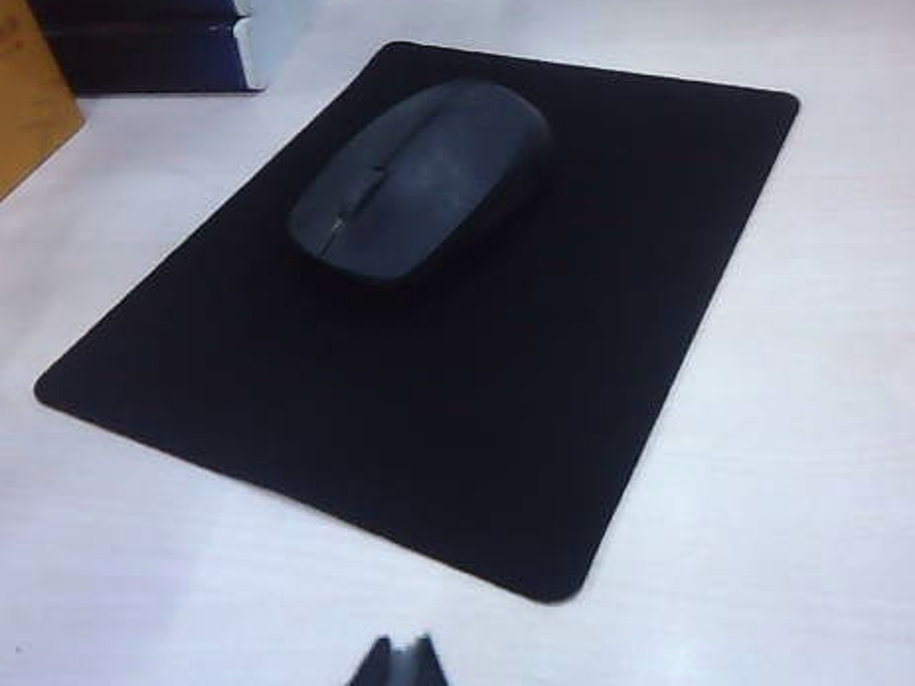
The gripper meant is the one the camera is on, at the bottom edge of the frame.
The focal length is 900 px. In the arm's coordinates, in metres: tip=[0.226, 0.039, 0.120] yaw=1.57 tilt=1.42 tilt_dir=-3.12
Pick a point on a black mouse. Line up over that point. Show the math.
Black mouse: at (419, 178)
Where the gripper would land: below the picture
Error right in the picture ≈ -0.024 m
Error up in the picture ≈ 0.192 m
Picture right, in the arm's axes = (cos(yaw), sin(yaw)) = (cos(1.57), sin(1.57)) = (0.001, 1.000)
Picture up, in the arm's axes = (-sin(yaw), cos(yaw)) = (-1.000, 0.001)
Move = error right * picture right + error up * picture up = -0.024 * (0.001, 1.000) + 0.192 * (-1.000, 0.001) = (-0.192, -0.024) m
Goal = tip + move = (0.226, 0.039) + (-0.192, -0.024) = (0.034, 0.015) m
Distance to move = sqrt((-0.192)^2 + (-0.024)^2) = 0.193 m
Lined up already (within 0.02 m)? 0.193 >= 0.02, so no
